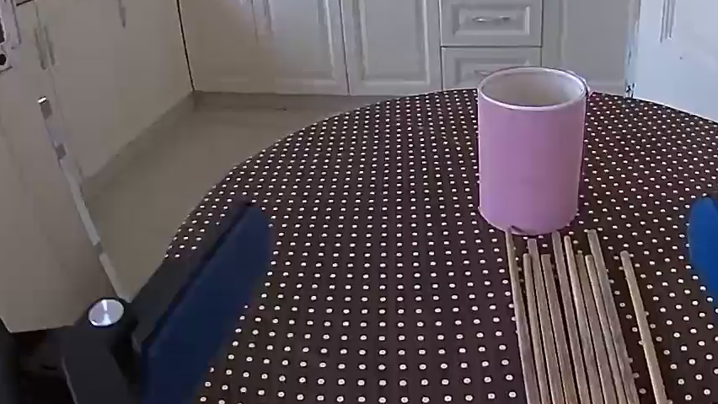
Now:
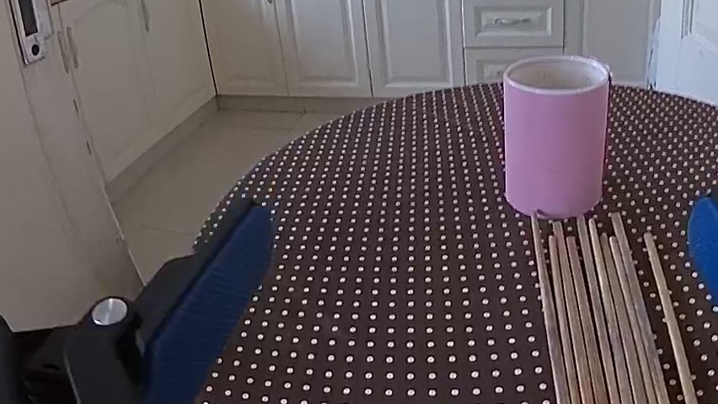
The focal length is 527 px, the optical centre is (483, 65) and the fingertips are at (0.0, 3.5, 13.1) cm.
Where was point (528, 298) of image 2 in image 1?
[502, 319]
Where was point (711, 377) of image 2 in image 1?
[688, 402]
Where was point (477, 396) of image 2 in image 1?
out of view
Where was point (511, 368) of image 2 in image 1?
[485, 390]
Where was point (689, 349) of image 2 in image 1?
[666, 373]
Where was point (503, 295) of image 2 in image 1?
[476, 314]
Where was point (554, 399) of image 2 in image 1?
out of view
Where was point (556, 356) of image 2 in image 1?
[530, 380]
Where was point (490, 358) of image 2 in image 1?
[463, 379]
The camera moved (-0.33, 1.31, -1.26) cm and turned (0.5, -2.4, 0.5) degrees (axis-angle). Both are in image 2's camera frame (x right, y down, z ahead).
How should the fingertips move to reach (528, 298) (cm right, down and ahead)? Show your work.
Match in image 1: (502, 319)
Lens distortion: too large to triangulate
Depth ≈ 34.8 cm
Right of the camera ≈ 3.2 cm
Down from the camera ≈ 16.6 cm
Offset = (right, down, depth) - fingertips = (3.2, 16.6, 34.8) - (0.0, 3.5, 13.1) = (3.2, 13.1, 21.7) cm
Between the fingers? no
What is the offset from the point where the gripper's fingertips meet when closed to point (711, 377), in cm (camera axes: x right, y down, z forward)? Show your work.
Match in image 1: (688, 402)
Lens distortion: too large to triangulate
Depth ≈ 26.6 cm
Right of the camera ≈ 14.4 cm
Down from the camera ≈ 19.6 cm
Offset = (right, down, depth) - fingertips = (14.4, 19.6, 26.6) - (0.0, 3.5, 13.1) = (14.4, 16.1, 13.5) cm
Between the fingers? no
